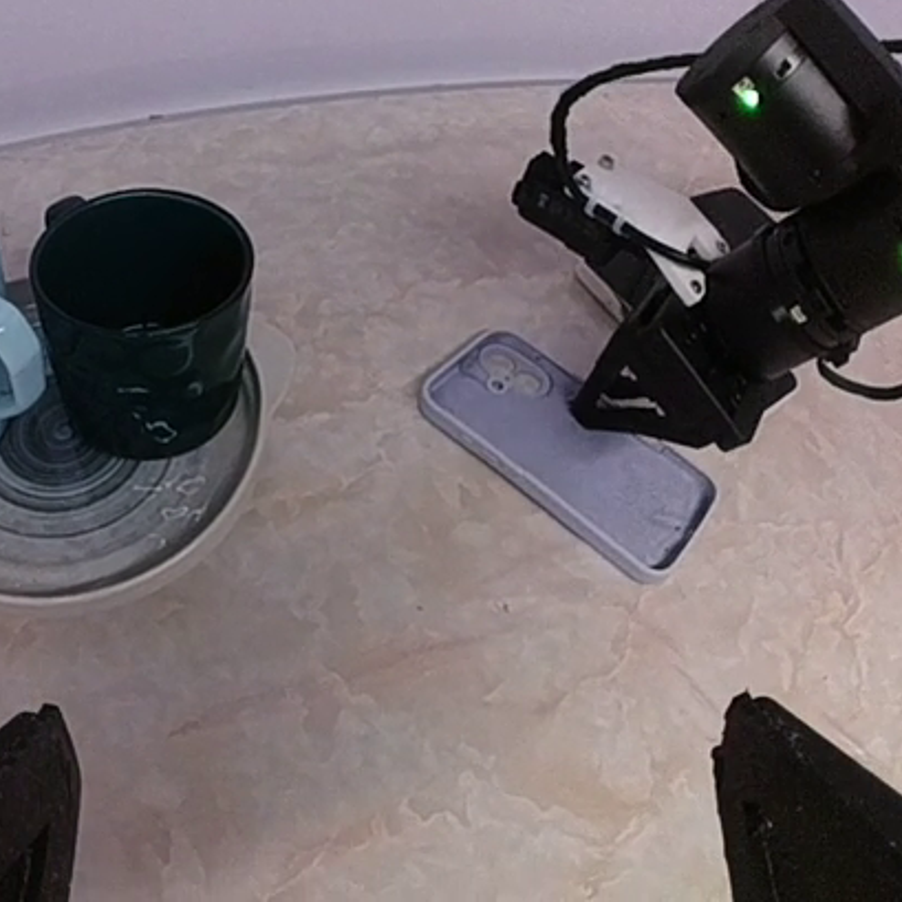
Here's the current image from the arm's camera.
(1) Reading the camera's view from left to right, is the gripper reached after the dark mug?
Solution: yes
(2) If arms enter from the left and right edges of the photo and the nearer arm always does the grasp, should the right arm take the dark mug?
Solution: no
(3) With x increasing rightward, is the step dx from the lavender case near (x=625, y=492) to the image centre positive?
Solution: no
(4) If this photo were printed as a transparency, would the lavender case near (x=625, y=492) appear on the right or left when viewed face-up?
Solution: right
